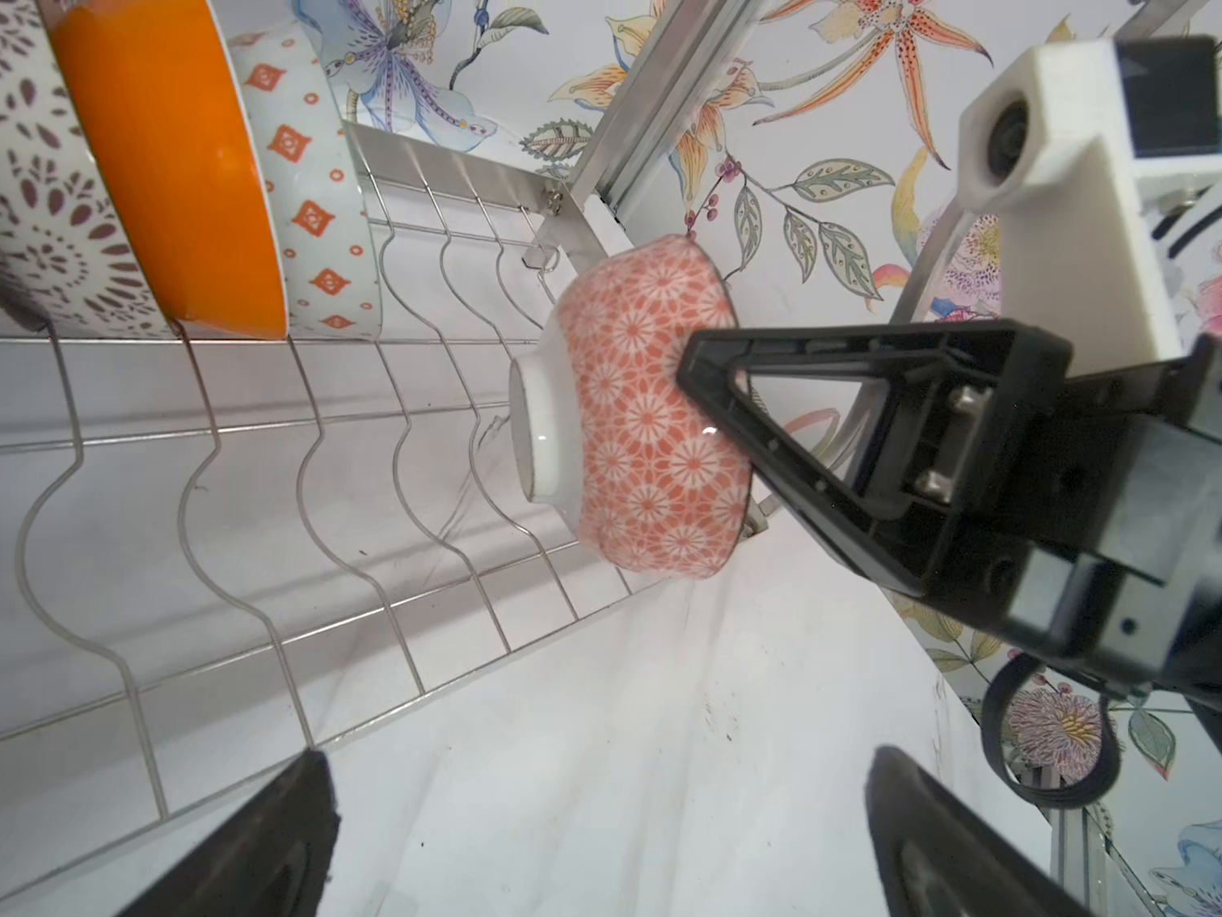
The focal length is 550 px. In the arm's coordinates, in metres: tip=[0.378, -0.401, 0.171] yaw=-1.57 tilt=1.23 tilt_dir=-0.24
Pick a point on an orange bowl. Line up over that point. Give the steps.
Orange bowl: pixel (139, 52)
Where the gripper would land: (357, 878)
Error right in the image ≈ -0.143 m
Error up in the image ≈ 0.174 m
Image right, in the arm's axes = (cos(yaw), sin(yaw)) = (cos(-1.57), sin(-1.57)) = (0.001, -1.000)
Image up, in the arm's axes = (-sin(yaw), cos(yaw)) = (1.000, 0.001)
Move = error right · image right + error up · image up = -0.143 · (0.001, -1.000) + 0.174 · (1.000, 0.001) = (0.174, 0.143) m
Target = tip + move = (0.378, -0.401) + (0.174, 0.143) = (0.552, -0.258) m
Distance to move = √(0.174² + 0.143²) = 0.225 m
Lined up already (within 0.02 m)? 0.225 ≥ 0.02, so no
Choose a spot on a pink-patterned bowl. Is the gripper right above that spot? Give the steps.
Pink-patterned bowl: pixel (624, 456)
Where the gripper would land: (357, 878)
Error right in the image ≈ 0.014 m
Error up in the image ≈ 0.082 m
Image right, in the arm's axes = (cos(yaw), sin(yaw)) = (cos(-1.57), sin(-1.57)) = (0.001, -1.000)
Image up, in the arm's axes = (-sin(yaw), cos(yaw)) = (1.000, 0.001)
Move = error right · image right + error up · image up = 0.014 · (0.001, -1.000) + 0.082 · (1.000, 0.001) = (0.082, -0.014) m
Target = tip + move = (0.378, -0.401) + (0.082, -0.014) = (0.460, -0.415) m
Distance to move = √(0.082² + (-0.014)²) = 0.083 m
Lined up (within 0.02 m)? 0.083 ≥ 0.02, so no
